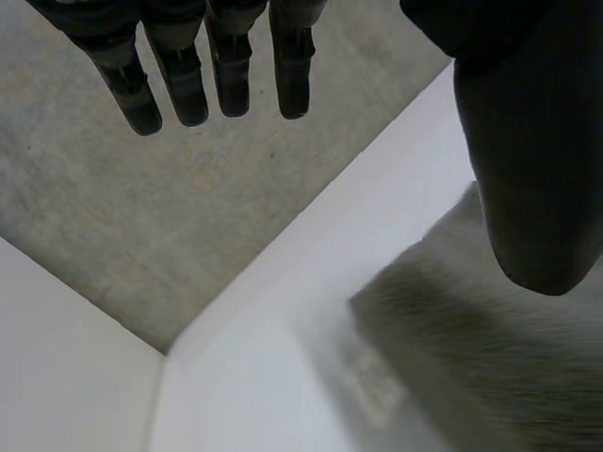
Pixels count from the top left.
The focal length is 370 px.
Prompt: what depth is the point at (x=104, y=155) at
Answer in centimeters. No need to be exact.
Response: 54 centimeters or so.

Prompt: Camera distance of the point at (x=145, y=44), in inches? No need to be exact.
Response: It's 20 inches away.

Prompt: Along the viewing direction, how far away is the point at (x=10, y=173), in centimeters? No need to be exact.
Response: Depth: 51 centimeters.

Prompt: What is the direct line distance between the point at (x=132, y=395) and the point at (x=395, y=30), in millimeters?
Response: Around 661 millimeters, point to point.

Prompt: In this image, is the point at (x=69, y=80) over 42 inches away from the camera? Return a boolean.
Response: false

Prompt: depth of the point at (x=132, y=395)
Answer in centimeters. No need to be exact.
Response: The point at (x=132, y=395) sits about 46 centimeters away.

